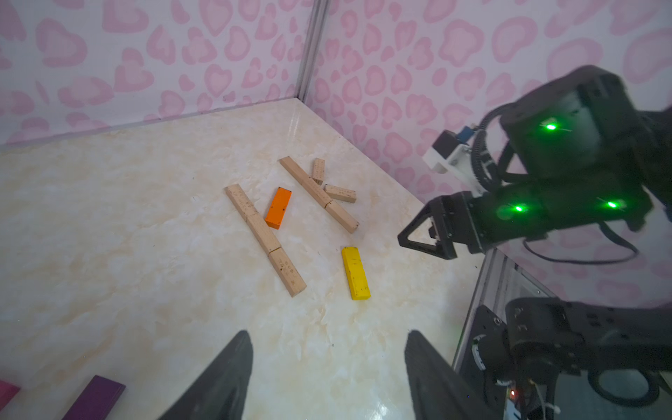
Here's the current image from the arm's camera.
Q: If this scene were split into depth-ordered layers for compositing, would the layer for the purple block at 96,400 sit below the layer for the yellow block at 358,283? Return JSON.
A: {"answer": "no"}
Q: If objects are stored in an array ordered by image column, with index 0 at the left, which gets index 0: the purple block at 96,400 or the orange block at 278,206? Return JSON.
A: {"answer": "the purple block"}
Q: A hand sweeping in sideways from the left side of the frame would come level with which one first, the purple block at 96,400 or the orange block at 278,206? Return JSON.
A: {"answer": "the purple block"}
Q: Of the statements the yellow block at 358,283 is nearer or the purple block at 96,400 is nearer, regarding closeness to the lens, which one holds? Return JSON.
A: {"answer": "the purple block is nearer"}
